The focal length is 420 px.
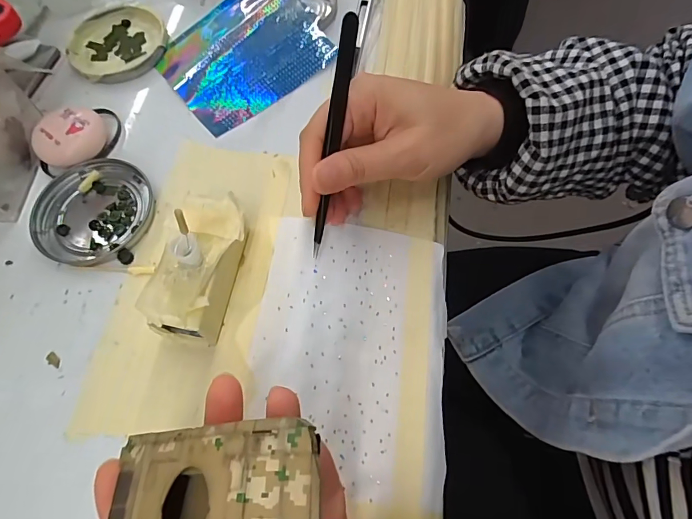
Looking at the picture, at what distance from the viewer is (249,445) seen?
5.13 inches

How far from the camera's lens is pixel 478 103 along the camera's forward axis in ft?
0.796

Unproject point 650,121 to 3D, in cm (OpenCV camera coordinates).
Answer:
(21.0, -9.5, 29.1)

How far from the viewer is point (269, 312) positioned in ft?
0.826

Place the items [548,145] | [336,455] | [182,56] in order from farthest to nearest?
[182,56], [548,145], [336,455]

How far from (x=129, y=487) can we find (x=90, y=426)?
0.095m

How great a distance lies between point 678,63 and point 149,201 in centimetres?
38.2

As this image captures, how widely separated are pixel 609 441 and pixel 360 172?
20.2cm

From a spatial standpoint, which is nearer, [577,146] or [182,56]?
[577,146]

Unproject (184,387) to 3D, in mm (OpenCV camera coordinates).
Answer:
(-92, 72, 235)

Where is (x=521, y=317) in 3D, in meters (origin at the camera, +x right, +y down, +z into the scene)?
(0.170, 0.056, 0.410)

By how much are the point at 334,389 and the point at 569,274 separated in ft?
0.990

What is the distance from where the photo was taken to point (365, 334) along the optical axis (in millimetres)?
245

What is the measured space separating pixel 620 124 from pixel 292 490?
12.05 inches

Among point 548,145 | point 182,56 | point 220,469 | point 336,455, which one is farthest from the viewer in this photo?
point 182,56

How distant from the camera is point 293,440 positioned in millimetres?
124

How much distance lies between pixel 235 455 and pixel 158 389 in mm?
127

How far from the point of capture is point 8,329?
0.251m

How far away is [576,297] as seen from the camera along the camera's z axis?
1.223ft

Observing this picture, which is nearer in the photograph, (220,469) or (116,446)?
(220,469)

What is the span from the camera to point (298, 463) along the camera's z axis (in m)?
0.121

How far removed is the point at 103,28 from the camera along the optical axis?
354 mm

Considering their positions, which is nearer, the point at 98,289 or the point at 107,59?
the point at 98,289
